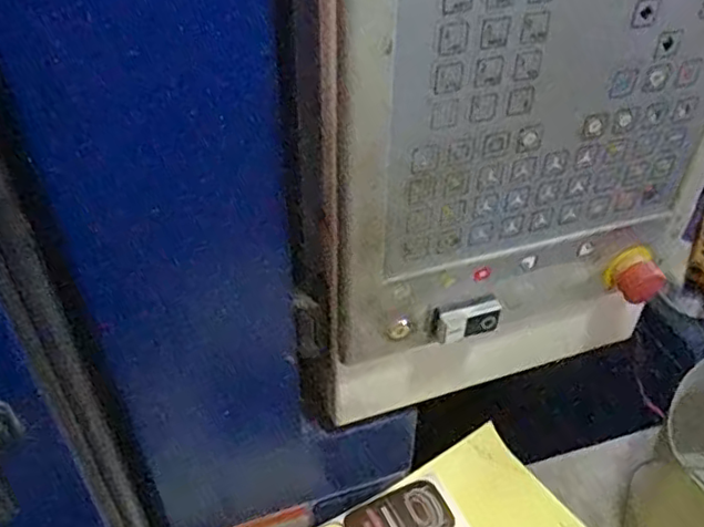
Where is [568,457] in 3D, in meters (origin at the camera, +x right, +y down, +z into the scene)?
(0.270, 0.242, 0.842)

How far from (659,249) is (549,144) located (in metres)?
0.200

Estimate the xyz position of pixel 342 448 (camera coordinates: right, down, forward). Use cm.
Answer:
(-0.9, 18.5, 68.5)

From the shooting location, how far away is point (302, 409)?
63.2 cm

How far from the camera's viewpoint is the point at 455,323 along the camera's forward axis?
56.7cm

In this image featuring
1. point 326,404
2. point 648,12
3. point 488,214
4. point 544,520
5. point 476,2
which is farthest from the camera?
point 544,520

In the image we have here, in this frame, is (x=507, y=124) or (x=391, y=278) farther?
(x=391, y=278)

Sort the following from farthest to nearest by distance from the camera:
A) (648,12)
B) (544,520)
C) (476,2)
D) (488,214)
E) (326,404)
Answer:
(544,520), (326,404), (488,214), (648,12), (476,2)

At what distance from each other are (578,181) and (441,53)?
6.95 inches

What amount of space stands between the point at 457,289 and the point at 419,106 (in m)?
0.174

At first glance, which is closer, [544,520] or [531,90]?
[531,90]

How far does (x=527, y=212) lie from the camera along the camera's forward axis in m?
0.540

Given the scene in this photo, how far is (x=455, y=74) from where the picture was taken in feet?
1.442

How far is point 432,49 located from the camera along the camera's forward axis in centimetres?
42.1

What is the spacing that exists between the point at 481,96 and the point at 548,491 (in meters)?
0.504

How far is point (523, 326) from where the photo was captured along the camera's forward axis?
650mm

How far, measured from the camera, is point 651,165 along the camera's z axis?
556mm

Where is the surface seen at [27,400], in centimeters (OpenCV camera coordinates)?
(-22.0, 9.4, 48.0)

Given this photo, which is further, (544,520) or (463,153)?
(544,520)

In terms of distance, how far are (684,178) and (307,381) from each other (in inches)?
14.38

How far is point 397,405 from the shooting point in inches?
26.19

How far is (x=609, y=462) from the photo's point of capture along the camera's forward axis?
2.693 feet

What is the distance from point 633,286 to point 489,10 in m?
0.310
